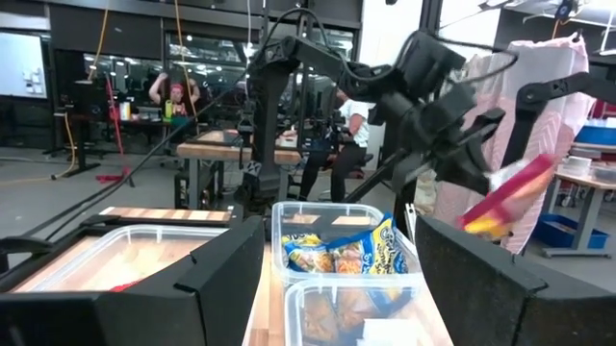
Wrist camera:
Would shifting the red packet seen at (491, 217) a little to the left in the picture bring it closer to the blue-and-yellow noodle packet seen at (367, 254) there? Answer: Yes
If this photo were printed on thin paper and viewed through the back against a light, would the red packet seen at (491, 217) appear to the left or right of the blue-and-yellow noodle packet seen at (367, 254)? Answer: Left
